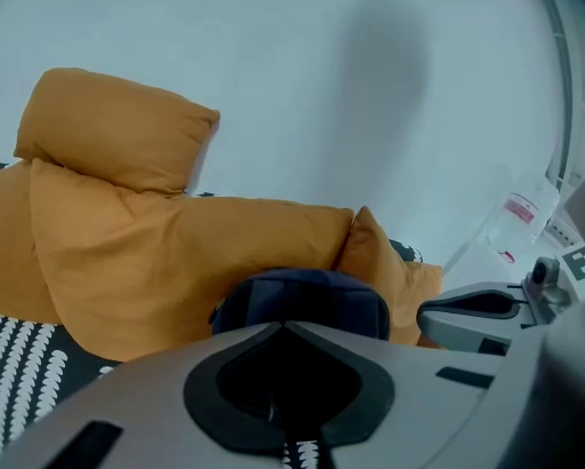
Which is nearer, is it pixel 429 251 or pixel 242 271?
pixel 242 271

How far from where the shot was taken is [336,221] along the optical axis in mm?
285

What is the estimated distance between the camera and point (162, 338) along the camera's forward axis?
18.2 centimetres

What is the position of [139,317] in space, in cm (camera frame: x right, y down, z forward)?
(-19.1, 10.5, 15.6)

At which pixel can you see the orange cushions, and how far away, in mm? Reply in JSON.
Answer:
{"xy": [195, 260], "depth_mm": 177}

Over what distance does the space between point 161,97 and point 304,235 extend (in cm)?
29.6

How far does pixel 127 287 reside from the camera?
0.143 m

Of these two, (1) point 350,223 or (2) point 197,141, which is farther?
(1) point 350,223

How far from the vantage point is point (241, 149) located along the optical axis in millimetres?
295

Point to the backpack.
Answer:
(304, 300)

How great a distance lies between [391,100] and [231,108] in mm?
330

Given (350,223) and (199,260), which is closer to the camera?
(199,260)

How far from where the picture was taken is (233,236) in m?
0.200

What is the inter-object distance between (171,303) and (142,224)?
101 millimetres

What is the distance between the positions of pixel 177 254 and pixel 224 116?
9.64 inches

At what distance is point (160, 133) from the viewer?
175mm

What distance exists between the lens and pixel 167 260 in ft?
0.532

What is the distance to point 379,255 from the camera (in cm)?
26.4

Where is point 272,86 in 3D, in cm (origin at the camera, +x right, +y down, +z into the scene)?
(-2.8, -25.5, 24.4)
